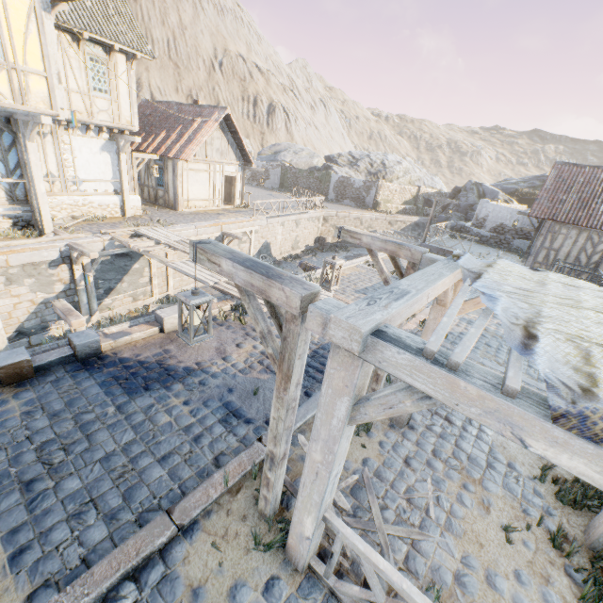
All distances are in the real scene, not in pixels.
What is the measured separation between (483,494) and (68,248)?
1325 cm

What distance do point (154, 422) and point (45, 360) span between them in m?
2.41

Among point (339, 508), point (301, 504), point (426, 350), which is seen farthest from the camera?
point (339, 508)

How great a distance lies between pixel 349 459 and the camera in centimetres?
451

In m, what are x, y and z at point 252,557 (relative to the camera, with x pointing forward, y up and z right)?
(3.25, -2.75, -0.52)

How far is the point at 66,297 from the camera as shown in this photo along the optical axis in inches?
437

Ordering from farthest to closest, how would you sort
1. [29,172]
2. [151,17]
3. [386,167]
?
1. [151,17]
2. [386,167]
3. [29,172]

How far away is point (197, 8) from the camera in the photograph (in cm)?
6812

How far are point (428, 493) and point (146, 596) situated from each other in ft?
11.5

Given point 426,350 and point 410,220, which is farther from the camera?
point 410,220

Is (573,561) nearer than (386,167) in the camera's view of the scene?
Yes

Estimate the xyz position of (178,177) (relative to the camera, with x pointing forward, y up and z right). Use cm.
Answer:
(1755, 721, -716)

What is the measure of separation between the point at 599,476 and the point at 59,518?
4714 mm

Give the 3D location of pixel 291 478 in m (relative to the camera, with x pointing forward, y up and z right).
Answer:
(4.11, -2.41, -0.13)

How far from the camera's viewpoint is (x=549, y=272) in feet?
12.0

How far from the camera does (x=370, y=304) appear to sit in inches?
86.0

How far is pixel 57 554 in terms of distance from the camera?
3029 millimetres

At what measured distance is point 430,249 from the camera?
67.7 ft

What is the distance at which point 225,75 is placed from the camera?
63344mm

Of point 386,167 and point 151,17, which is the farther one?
point 151,17

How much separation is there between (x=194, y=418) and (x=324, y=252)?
23.7 m

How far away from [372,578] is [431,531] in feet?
5.00

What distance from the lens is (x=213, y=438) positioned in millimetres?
4488
